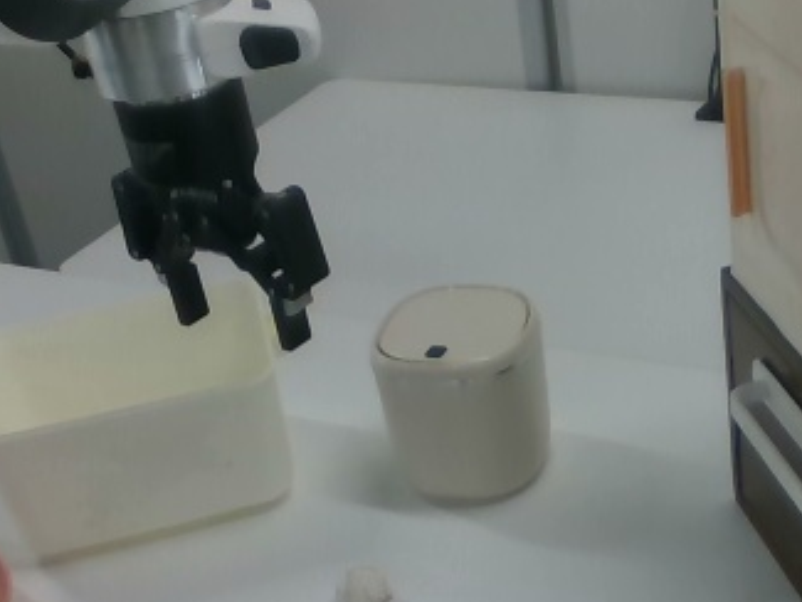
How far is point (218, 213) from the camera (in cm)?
88.9
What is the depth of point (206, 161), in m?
0.86
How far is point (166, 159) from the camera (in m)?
0.85
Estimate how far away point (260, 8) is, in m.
0.84
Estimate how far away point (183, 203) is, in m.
0.90
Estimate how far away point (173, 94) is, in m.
0.84
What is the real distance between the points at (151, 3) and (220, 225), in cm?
13.9
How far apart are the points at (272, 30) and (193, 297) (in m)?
0.21
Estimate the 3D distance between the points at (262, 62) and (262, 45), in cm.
1.0
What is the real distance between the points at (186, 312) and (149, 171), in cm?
12.8
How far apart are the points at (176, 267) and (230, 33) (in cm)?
18.4
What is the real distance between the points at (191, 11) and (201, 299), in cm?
22.0
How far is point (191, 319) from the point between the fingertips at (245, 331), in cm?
4.4
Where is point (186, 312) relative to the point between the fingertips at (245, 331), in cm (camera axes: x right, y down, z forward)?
-4.1, -1.4, 1.5
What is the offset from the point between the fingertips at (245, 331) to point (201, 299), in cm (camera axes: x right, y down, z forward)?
-3.3, -2.2, 2.3
